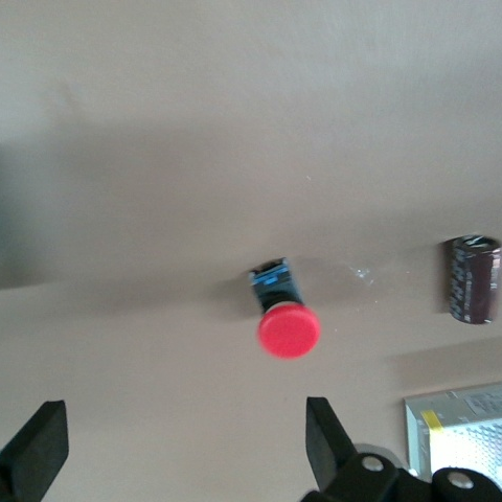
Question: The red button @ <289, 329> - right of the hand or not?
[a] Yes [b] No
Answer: a

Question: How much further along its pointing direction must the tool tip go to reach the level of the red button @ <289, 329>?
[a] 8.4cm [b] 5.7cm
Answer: a

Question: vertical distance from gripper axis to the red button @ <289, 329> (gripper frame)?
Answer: 1.0cm up

